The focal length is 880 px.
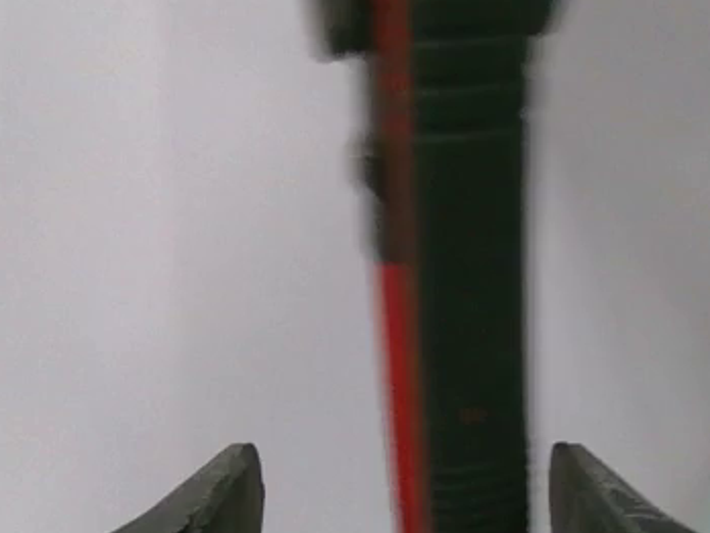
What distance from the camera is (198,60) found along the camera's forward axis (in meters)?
0.683

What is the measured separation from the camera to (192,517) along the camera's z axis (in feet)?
0.343

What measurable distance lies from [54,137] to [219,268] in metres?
0.159

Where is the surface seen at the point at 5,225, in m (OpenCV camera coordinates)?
(-0.274, -0.030, 0.718)

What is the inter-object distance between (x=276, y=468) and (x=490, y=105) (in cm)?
65.7

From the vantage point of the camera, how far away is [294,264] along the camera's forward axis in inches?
27.47

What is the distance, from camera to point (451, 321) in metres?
0.107

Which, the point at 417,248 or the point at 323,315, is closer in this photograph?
the point at 417,248

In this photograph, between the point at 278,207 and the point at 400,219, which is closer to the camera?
the point at 400,219

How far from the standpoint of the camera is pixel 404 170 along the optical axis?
0.332 ft

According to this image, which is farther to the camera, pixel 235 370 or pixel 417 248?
pixel 235 370

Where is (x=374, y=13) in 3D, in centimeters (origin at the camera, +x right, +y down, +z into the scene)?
(0.2, -2.7, 9.8)

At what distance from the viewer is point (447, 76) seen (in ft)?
0.319

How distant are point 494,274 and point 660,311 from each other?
0.613 meters

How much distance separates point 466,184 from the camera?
10.2 cm

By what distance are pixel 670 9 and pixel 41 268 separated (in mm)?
521

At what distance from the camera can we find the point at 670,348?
67.8 cm

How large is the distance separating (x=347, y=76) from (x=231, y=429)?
29.6cm

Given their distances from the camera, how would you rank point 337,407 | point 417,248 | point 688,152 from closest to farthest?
1. point 417,248
2. point 688,152
3. point 337,407

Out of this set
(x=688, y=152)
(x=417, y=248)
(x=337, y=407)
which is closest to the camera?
(x=417, y=248)

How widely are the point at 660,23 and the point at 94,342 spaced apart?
1.648ft

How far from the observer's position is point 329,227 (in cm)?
69.1

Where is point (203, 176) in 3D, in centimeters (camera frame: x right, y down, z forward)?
(-11.5, -6.7, 69.5)
